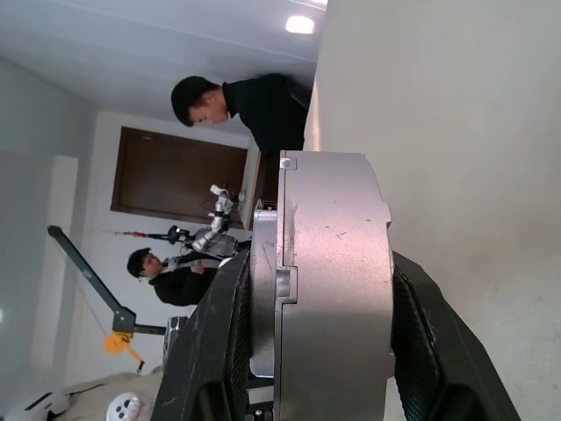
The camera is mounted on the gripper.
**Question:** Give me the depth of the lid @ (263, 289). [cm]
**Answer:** Roughly 8.2 centimeters from the viewpoint.

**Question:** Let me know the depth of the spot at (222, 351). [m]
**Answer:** It's about 0.063 meters away.

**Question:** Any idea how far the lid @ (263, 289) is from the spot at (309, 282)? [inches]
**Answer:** Straight line: 0.6 inches.

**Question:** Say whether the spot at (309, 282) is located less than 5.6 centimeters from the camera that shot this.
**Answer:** No

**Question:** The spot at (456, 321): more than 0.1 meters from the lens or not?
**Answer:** No

